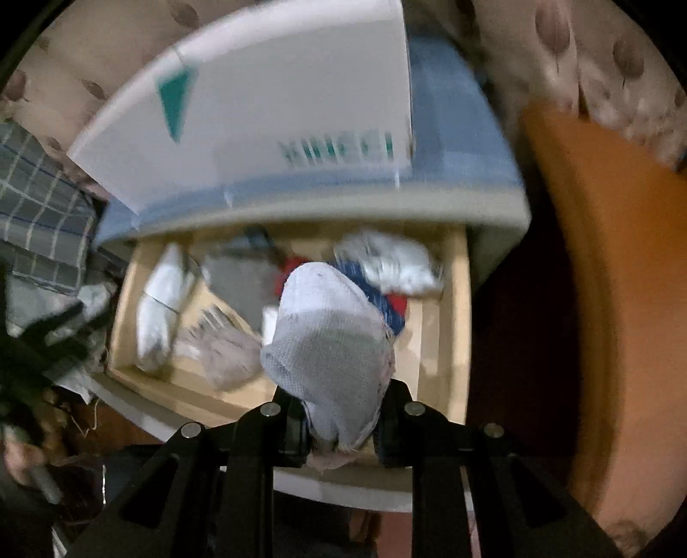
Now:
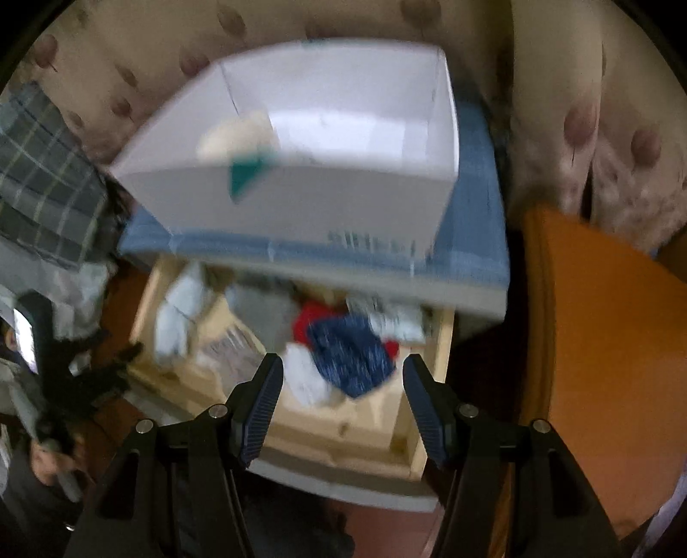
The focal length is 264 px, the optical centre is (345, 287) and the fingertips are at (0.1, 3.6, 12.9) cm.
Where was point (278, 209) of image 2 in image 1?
[220, 134]
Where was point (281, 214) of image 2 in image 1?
[226, 140]
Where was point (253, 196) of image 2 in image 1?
[189, 120]
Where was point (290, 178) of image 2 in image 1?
[218, 78]
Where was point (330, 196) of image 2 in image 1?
[265, 90]
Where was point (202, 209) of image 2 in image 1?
[153, 167]
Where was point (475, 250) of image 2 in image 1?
[473, 149]
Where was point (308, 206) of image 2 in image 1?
[248, 116]
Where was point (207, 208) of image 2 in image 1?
[154, 161]
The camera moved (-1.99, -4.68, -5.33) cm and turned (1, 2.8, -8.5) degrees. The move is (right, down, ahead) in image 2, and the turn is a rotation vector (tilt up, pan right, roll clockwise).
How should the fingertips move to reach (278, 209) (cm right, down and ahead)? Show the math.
In image 1: (220, 134)
Lens distortion: too large to triangulate
Depth ≈ 18.5 cm
Right of the camera ≈ -5.0 cm
Down from the camera ≈ -5.8 cm
Offset = (right, down, depth) − fingertips = (-5.0, -5.8, 18.5) − (0.1, 3.6, 12.9) = (-5.1, -9.4, 5.6) cm
If I closed now, would that point be between the fingertips? no
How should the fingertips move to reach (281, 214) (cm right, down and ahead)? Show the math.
In image 1: (226, 140)
Lens distortion: too large to triangulate
Depth ≈ 19.0 cm
Right of the camera ≈ -4.8 cm
Down from the camera ≈ -5.5 cm
Offset = (right, down, depth) − fingertips = (-4.8, -5.5, 19.0) − (0.1, 3.6, 12.9) = (-4.9, -9.1, 6.1) cm
If I closed now, would that point be between the fingertips? no
